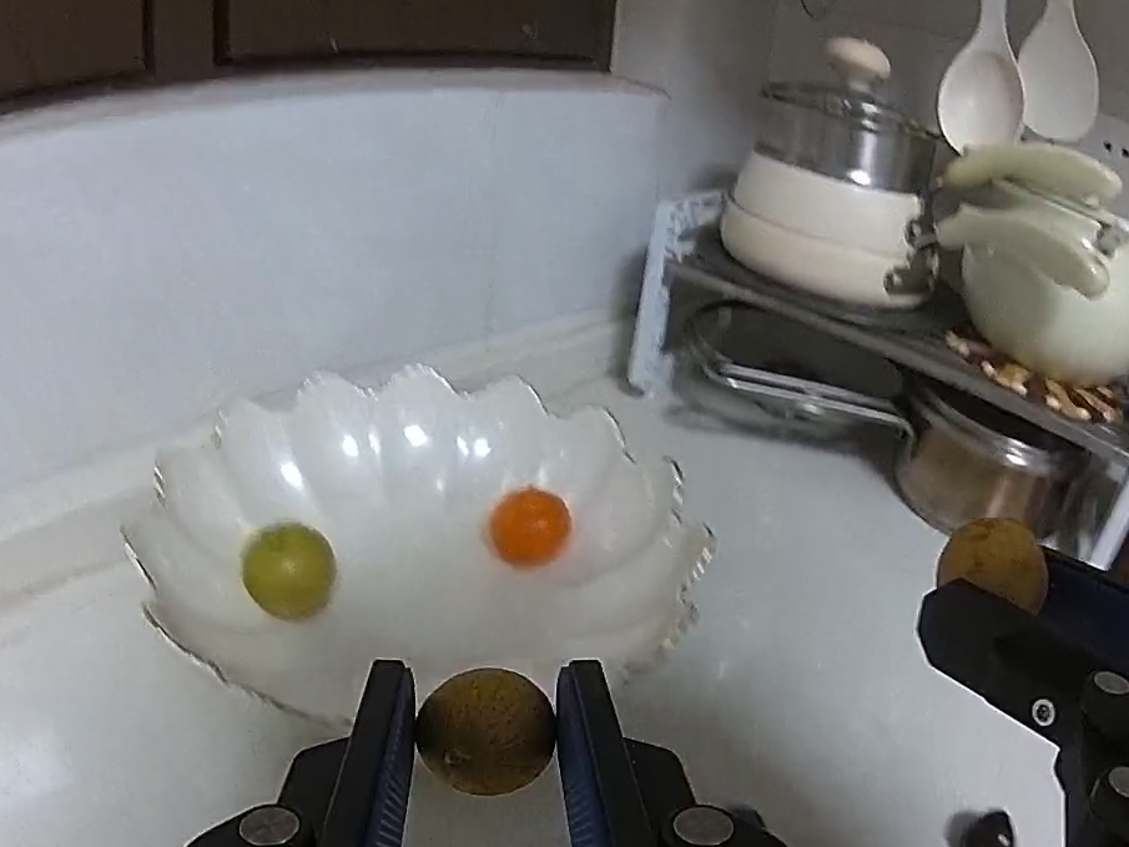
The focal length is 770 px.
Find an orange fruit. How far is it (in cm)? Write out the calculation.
Location: (530, 525)
Edge pixels: (515, 566), (543, 490)
Size in the image = √((543 − 515)² + (566 − 490)²) = 81 px
Physical size ≈ 4.5 cm
Distance from the camera = focal length × physical size / size in the image = 770 × 4.5 / 81 = 42.8 cm
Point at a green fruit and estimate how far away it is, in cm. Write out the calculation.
Location: (288, 560)
Edge pixels: (288, 523), (288, 620)
Size in the image = 620 − 523 = 97 px
Physical size ≈ 4.8 cm
Distance from the camera = focal length × physical size / size in the image = 770 × 4.8 / 97 = 38.1 cm
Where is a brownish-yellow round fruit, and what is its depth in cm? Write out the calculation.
Location: (489, 722)
Edge pixels: (440, 778), (533, 684)
Size in the image = √((533 − 440)² + (778 − 684)²) = 132 px
Physical size ≈ 2.1 cm
Distance from the camera = focal length × physical size / size in the image = 770 × 2.1 / 132 = 12.2 cm
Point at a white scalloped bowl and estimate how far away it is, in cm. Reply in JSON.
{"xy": [399, 469], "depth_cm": 47.9}
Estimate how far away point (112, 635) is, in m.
0.373
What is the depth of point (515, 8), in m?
0.511
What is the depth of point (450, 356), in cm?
55.3
